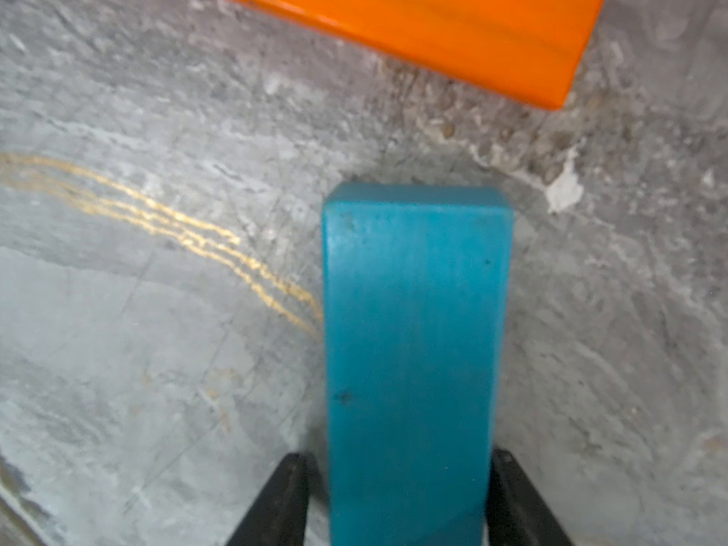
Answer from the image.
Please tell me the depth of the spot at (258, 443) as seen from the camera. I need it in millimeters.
104 mm
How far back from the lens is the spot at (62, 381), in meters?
0.104 m
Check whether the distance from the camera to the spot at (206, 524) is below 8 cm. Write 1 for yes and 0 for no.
0
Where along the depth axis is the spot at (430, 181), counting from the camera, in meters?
0.079 m
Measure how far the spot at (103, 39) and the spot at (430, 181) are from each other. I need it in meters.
0.061 m
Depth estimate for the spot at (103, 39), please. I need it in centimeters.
7.8 cm
